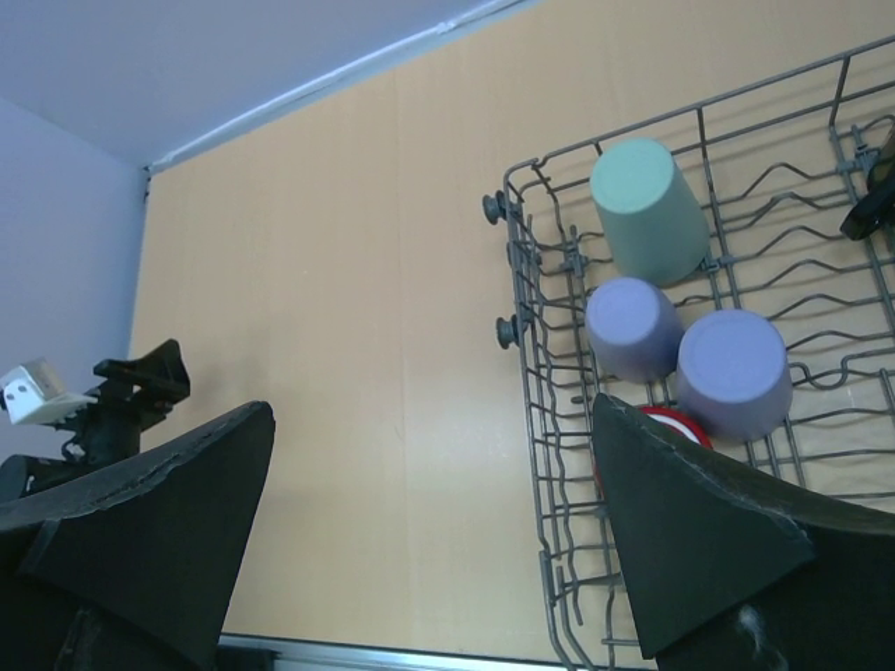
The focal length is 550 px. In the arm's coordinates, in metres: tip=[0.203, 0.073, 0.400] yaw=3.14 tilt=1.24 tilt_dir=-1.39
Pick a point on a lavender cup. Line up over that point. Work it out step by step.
Lavender cup: pixel (635, 329)
Where the gripper would land: (653, 484)
Gap right in the picture ≈ 0.018 m (measured parallel to the ground, though from here the point appears left of the landing spot)
Gap up in the picture ≈ 0.101 m
Picture right, in the arm's axes = (cos(yaw), sin(yaw)) = (cos(3.14), sin(3.14)) = (-1.000, 0.002)
Picture up, in the arm's axes = (-sin(yaw), cos(yaw)) = (-0.002, -1.000)
Move = gap right · picture right + gap up · picture up = 0.018 · (-1.000, 0.002) + 0.101 · (-0.002, -1.000) = (-0.018, -0.101) m
Target = tip + move = (0.203, 0.073) + (-0.018, -0.101) = (0.185, -0.028) m
Length of the move = √((-0.018)² + (-0.101)²) = 0.103 m
Lined up to begin with (within 0.02 m)? 0.103 ≥ 0.02, so no
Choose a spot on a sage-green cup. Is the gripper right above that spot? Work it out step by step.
Sage-green cup: pixel (653, 222)
Where the gripper would land: (653, 484)
Gap right in the picture ≈ 0.041 m
Gap up in the picture ≈ 0.178 m
Picture right, in the arm's axes = (cos(yaw), sin(yaw)) = (cos(3.14), sin(3.14)) = (-1.000, 0.002)
Picture up, in the arm's axes = (-sin(yaw), cos(yaw)) = (-0.002, -1.000)
Move = gap right · picture right + gap up · picture up = 0.041 · (-1.000, 0.002) + 0.178 · (-0.002, -1.000) = (-0.041, -0.178) m
Target = tip + move = (0.203, 0.073) + (-0.041, -0.178) = (0.162, -0.105) m
Length of the move = √((-0.041)² + (-0.178)²) = 0.183 m
Lined up (within 0.02 m)? 0.183 ≥ 0.02, so no
